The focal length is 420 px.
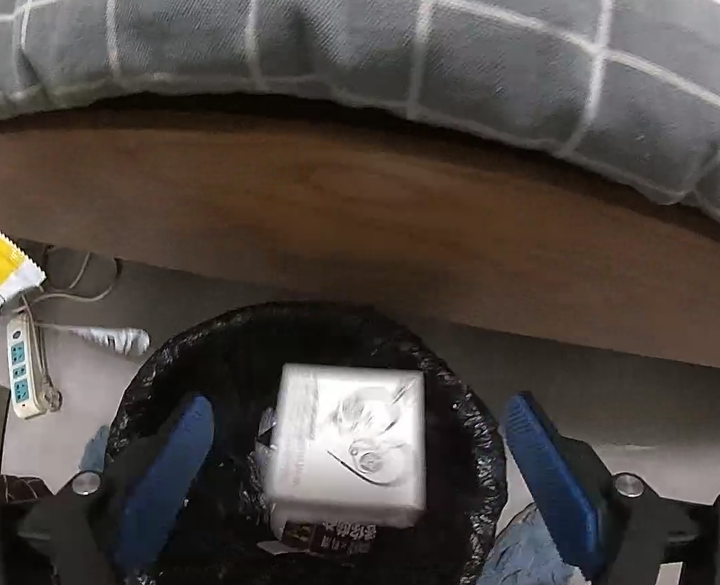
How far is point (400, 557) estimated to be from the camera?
0.329 meters

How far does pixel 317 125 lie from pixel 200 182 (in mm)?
77

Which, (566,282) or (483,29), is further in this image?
(566,282)

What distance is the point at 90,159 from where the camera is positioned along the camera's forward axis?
0.187 m

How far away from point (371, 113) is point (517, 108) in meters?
0.068

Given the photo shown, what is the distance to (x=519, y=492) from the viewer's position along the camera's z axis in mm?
464

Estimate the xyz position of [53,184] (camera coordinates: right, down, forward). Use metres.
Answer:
(-0.205, -0.072, 0.217)

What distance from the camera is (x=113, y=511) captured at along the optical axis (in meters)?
0.064

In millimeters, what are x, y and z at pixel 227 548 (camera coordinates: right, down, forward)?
(-122, 236, 318)

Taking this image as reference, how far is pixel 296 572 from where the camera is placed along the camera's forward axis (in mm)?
339

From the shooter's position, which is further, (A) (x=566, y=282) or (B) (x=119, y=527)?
(A) (x=566, y=282)

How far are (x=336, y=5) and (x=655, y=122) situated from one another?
0.308ft

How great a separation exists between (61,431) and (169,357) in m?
0.416

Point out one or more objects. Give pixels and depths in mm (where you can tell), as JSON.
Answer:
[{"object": "white square wrapped pack", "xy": [353, 438]}, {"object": "dark printed carton", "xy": [333, 539], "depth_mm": 369}]

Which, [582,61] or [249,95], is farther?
[249,95]

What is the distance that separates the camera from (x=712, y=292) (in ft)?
0.591

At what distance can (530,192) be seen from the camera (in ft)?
0.512

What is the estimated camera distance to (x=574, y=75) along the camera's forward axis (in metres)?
0.089
